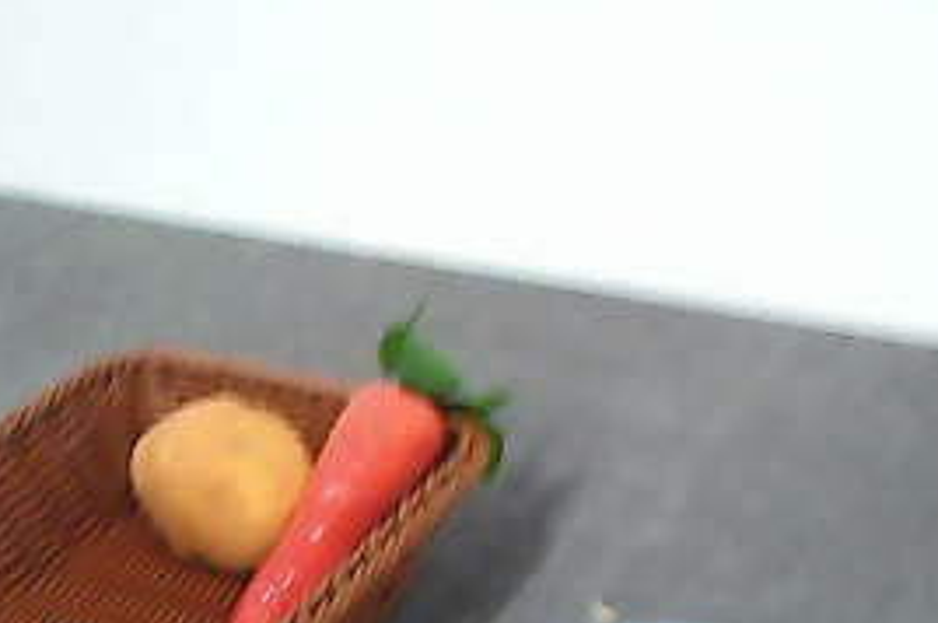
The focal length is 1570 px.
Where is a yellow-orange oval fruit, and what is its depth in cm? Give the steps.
Position in the image: (222, 467)
Opposite edges: (165, 534), (281, 418)
Apparent size = √((281 − 165)² + (534 − 418)²) = 164 px
Actual size ≈ 6.2 cm
Distance = focal length × actual size / apparent size = 1570 × 6.2 / 164 = 59.4 cm
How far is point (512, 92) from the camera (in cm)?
85.1
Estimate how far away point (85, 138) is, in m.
0.975
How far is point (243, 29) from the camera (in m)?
0.896
